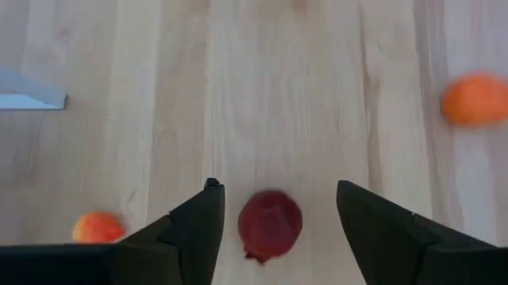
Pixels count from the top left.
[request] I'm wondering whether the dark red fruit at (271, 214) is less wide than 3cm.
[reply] no
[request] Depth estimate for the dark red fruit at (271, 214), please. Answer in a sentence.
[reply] The dark red fruit at (271, 214) has a depth from the camera of 6.9in.
